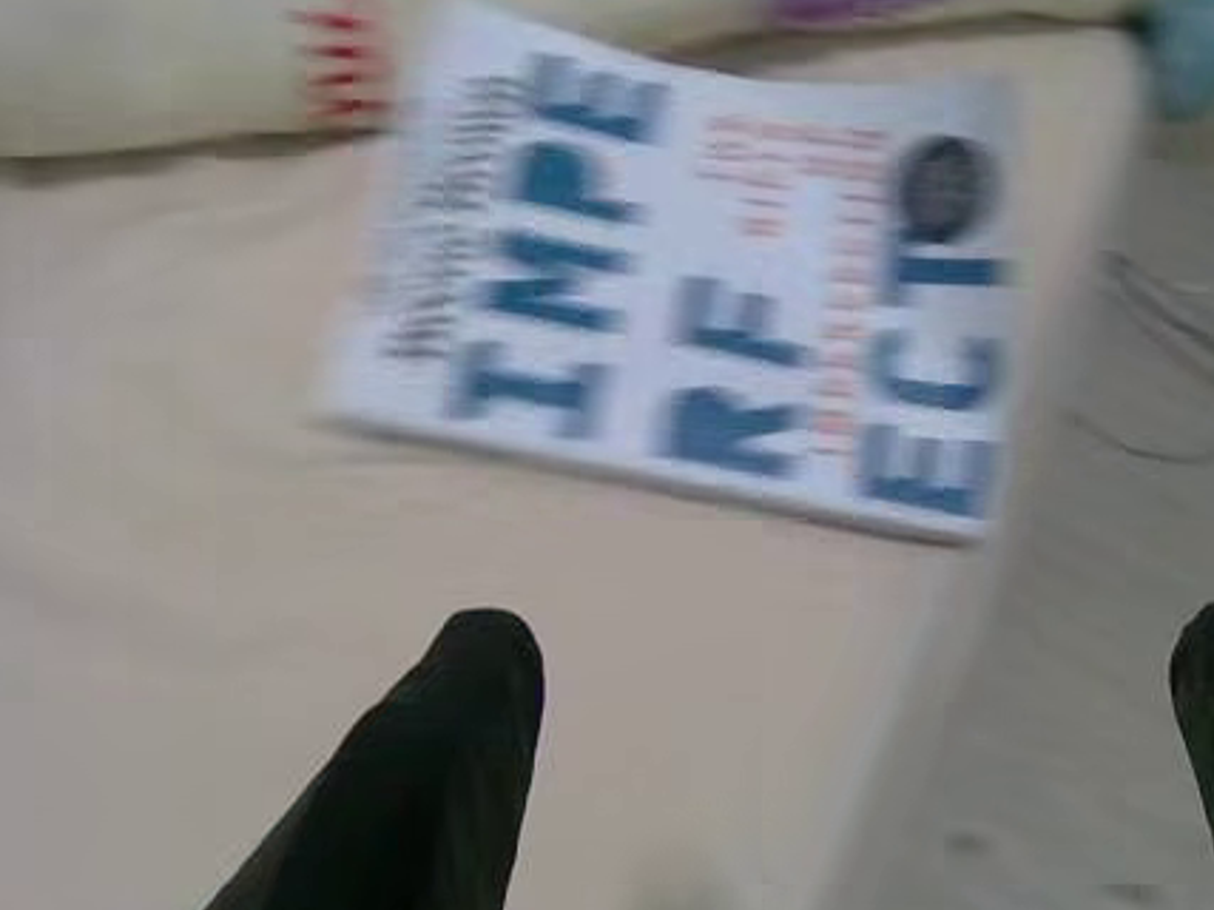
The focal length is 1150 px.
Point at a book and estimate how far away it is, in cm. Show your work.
Location: (709, 282)
Edges: (385, 221), (1011, 318)
Size in pixels = √((1011 − 385)² + (318 − 221)²) = 633 px
Real size ≈ 20.9 cm
Distance = focal length × real size / size in pixels = 1150 × 20.9 / 633 = 38.0 cm
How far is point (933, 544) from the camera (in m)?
0.37
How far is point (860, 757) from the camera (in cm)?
33.4
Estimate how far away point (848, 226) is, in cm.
38.9
